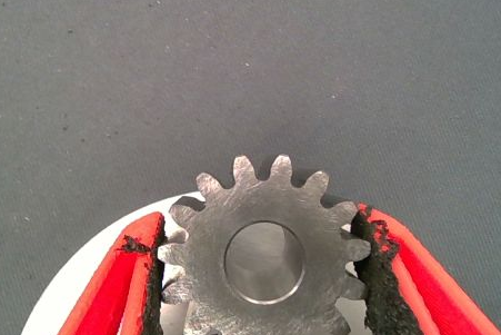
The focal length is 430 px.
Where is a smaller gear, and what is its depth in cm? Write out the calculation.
Location: (264, 263)
Edges: (176, 243), (363, 284)
Apparent span = √((363 − 176)² + (284 − 243)²) = 191 px
Real span ≈ 3.6 cm
Distance from the camera = focal length × real span / apparent span = 430 × 3.6 / 191 = 8.1 cm
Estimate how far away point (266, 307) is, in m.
0.079
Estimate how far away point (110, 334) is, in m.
0.068
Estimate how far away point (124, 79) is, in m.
0.144
